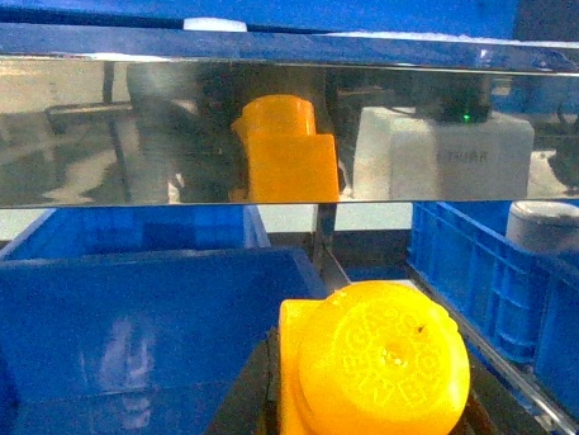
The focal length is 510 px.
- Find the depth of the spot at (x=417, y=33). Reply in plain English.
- Roughly 7.6 in.
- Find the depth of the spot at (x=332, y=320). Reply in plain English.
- Roughly 3.0 in.
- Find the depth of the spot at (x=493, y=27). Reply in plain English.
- Roughly 8.5 in.
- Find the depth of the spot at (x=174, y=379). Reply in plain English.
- Roughly 23.5 in.
